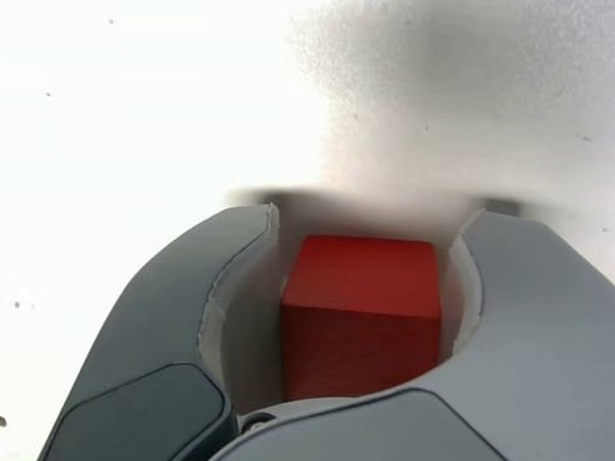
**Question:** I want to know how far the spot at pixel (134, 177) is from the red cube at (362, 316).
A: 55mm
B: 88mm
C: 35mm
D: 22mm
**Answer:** B

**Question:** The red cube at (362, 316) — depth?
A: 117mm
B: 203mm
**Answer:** A

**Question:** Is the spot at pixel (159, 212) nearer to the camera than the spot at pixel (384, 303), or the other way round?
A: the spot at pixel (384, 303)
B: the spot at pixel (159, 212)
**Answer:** A

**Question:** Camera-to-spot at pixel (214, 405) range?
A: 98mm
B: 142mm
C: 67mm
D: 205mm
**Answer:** C

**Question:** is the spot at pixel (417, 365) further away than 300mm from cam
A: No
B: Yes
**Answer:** A

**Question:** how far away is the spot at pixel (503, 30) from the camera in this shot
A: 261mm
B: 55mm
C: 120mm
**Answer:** C

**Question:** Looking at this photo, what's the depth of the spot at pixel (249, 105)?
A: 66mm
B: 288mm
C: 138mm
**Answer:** C

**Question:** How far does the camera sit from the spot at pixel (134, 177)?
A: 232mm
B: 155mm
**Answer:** B

